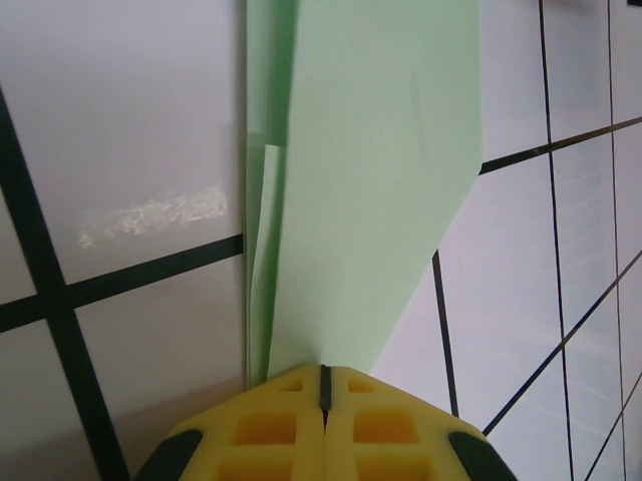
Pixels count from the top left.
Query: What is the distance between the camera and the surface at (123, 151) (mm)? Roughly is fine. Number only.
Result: 68
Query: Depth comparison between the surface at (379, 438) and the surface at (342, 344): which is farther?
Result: surface at (342, 344)
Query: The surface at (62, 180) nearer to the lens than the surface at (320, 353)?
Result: yes
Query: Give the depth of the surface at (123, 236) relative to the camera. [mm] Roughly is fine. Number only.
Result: 68
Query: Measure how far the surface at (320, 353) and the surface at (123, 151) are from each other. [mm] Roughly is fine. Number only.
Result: 62
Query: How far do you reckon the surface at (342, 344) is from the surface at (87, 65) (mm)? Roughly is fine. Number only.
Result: 80
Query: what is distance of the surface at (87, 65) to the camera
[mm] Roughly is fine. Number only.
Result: 64
